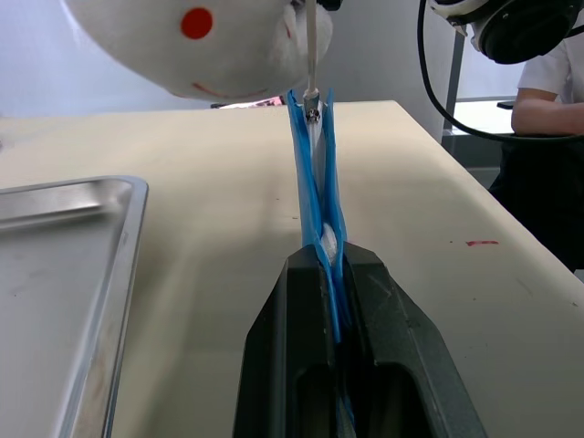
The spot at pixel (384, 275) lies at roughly 0.075 m from the camera.
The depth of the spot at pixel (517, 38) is 0.272 m.
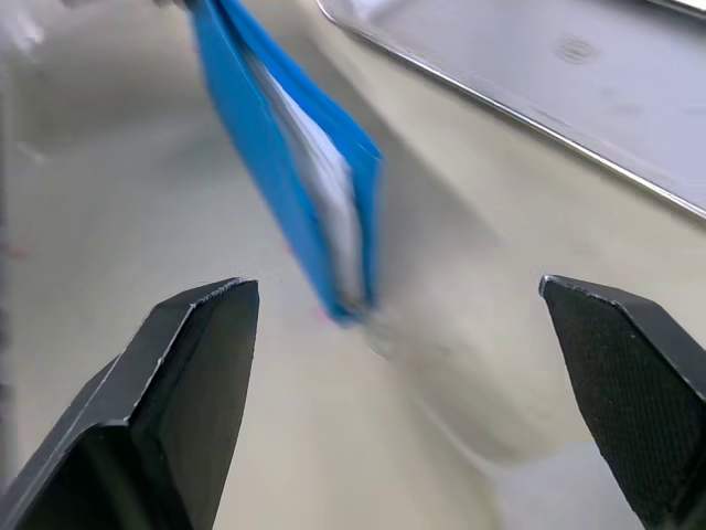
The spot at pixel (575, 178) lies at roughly 0.209 m from the camera.
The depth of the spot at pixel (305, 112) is 0.157 m.
